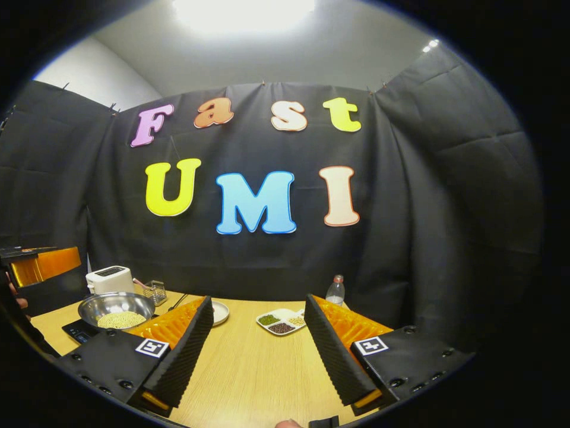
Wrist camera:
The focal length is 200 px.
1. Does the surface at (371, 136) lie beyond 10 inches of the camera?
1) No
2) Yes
2
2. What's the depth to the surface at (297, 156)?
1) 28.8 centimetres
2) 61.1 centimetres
2
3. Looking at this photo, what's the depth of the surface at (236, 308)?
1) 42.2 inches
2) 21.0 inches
2
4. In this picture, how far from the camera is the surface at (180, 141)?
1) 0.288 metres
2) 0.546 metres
2
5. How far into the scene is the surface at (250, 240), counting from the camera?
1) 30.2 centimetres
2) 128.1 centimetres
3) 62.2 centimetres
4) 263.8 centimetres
3
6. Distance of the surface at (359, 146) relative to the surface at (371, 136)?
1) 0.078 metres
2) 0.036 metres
1
